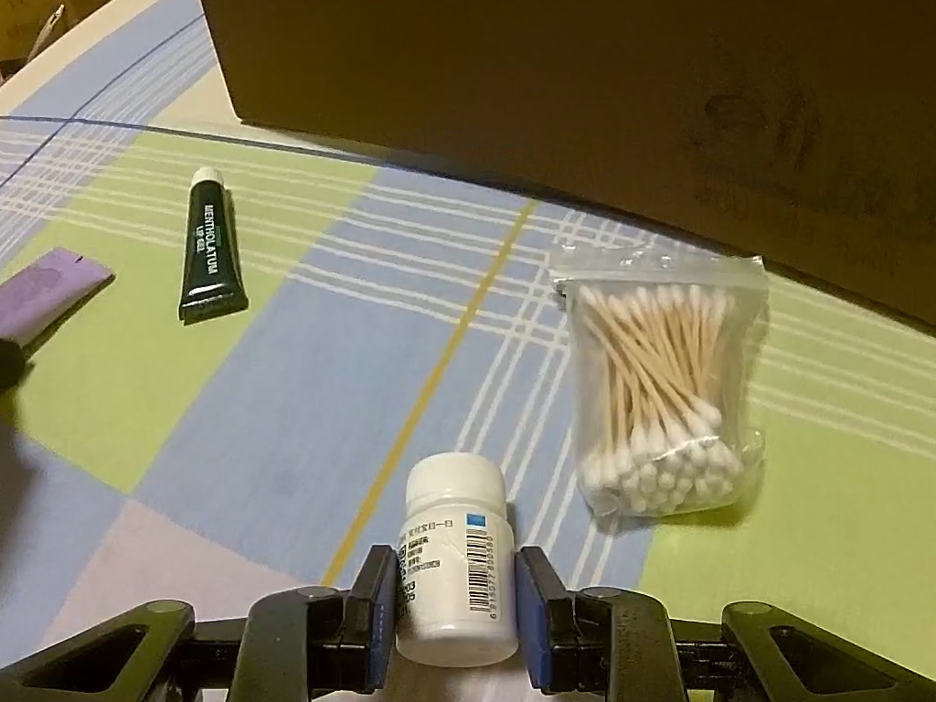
Jaw opening for the white bottle? Round it. -> 2 cm, roughly.
Length of the white bottle (longest side)? Round it. -> Estimated 5 cm.
In this picture, how far from the camera is the white bottle? Round it. -> Its depth is about 13 cm.
